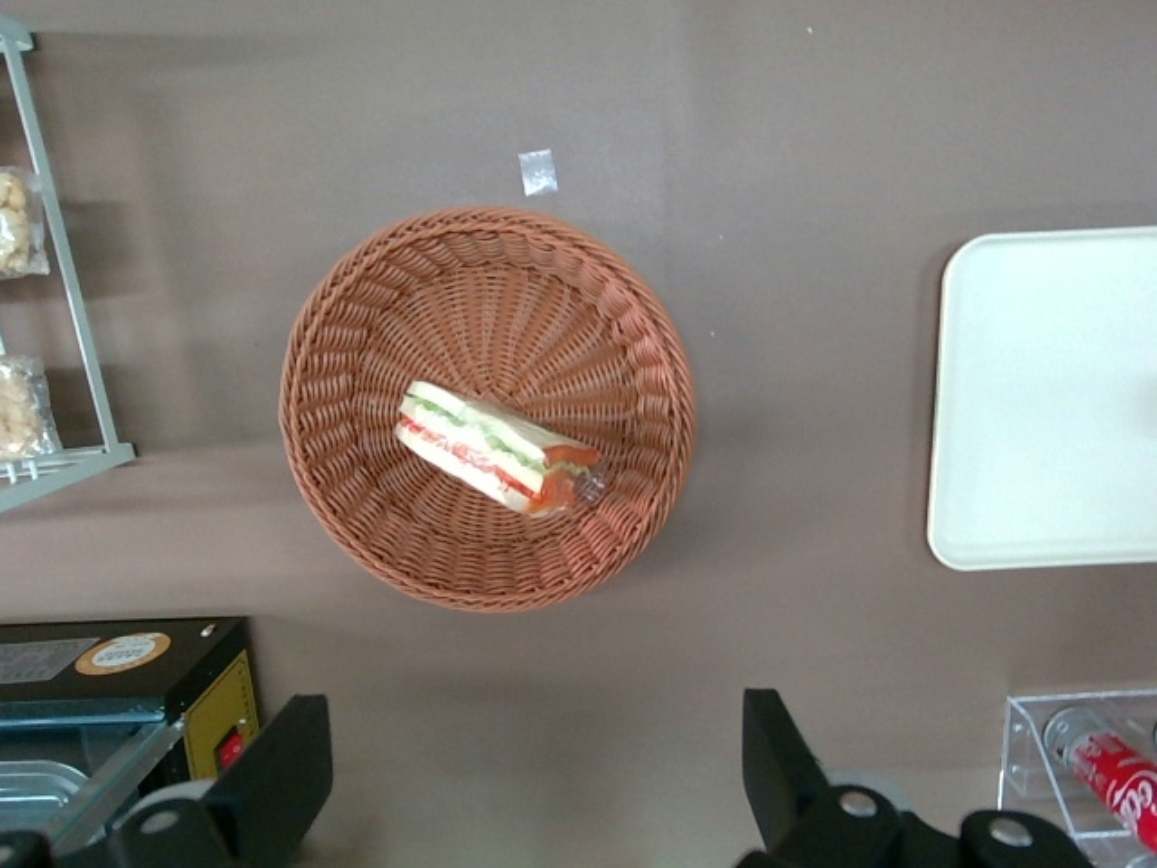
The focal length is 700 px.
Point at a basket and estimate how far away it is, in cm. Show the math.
Location: (362, 306)
Edges: (279, 410), (693, 410)
Size in pixels = 693 − 279 = 414 px
True size ≈ 29.6 cm
Depth = focal length × true size ÷ size in pixels = 700 × 29.6 ÷ 414 = 50.0 cm
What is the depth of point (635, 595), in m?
0.587
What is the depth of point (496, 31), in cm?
49.5
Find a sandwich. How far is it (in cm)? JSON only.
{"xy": [494, 451], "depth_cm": 45.6}
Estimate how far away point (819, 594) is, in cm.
58.5
